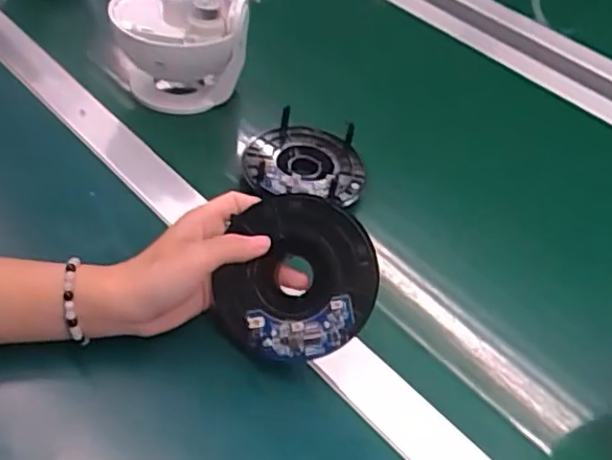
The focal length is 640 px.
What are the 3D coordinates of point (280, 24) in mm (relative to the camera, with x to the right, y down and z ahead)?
(-35, -284, 897)

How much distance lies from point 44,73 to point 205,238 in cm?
32.6

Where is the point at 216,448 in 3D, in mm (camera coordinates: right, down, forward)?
(-52, 126, 367)

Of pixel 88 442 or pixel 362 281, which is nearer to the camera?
pixel 88 442

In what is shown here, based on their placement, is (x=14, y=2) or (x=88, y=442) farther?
(x=14, y=2)

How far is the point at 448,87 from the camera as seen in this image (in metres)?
0.815

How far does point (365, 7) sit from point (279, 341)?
0.570 meters

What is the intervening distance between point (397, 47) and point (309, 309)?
534mm

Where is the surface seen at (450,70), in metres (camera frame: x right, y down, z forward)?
(0.175, -0.194, 0.802)

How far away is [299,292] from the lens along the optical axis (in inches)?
16.38

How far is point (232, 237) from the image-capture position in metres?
0.393

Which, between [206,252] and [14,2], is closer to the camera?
[206,252]

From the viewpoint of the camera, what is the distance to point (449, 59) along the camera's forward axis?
79.9 centimetres

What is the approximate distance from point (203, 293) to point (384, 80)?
560mm

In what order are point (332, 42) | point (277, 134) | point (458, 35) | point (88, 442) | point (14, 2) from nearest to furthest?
point (88, 442), point (277, 134), point (14, 2), point (458, 35), point (332, 42)

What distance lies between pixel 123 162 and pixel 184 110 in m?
0.092

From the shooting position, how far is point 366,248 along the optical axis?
1.318 feet

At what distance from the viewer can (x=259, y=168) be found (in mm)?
522

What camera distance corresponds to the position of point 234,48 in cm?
55.1

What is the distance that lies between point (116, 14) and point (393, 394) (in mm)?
391

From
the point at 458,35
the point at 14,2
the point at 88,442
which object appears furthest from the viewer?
the point at 458,35

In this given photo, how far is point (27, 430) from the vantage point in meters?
0.360

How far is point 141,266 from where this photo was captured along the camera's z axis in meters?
0.378
